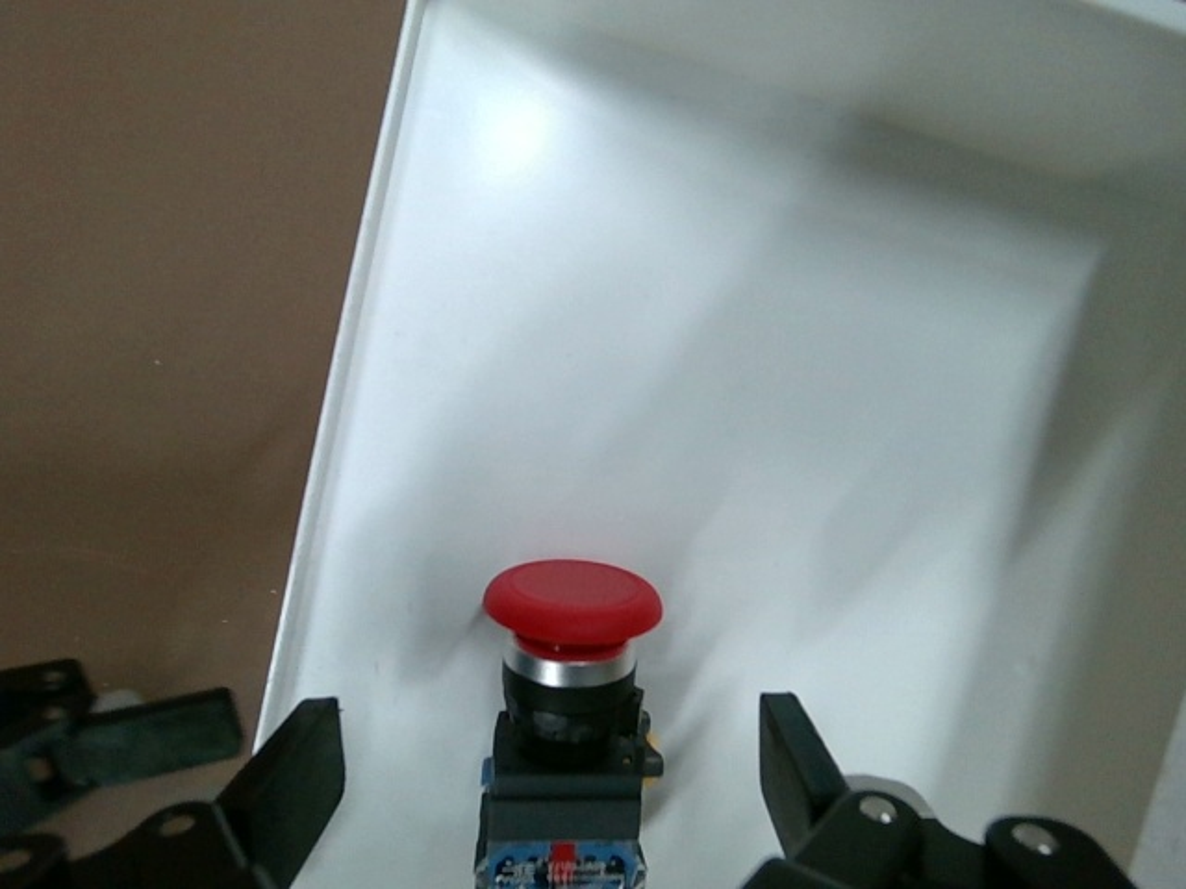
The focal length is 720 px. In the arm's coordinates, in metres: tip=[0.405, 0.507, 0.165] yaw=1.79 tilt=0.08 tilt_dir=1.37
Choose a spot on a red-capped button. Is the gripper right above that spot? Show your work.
Red-capped button: pixel (566, 606)
Spot straight below the gripper: (550, 708)
Offset right in the picture ≈ 0.004 m
Offset up in the picture ≈ 0.027 m
Picture right, in the arm's axes = (cos(yaw), sin(yaw)) = (cos(1.79), sin(1.79)) = (-0.217, 0.976)
Picture up, in the arm's axes = (-sin(yaw), cos(yaw)) = (-0.976, -0.217)
Move = offset right × picture right + offset up × picture up = 0.004 × (-0.217, 0.976) + 0.027 × (-0.976, -0.217) = (-0.027, -0.002) m
Target = tip + move = (0.405, 0.507) + (-0.027, -0.002) = (0.378, 0.505) m
Distance to move = √((-0.027)² + (-0.002)²) = 0.027 m
Lined up (within 0.02 m)? 0.027 ≥ 0.02, so no
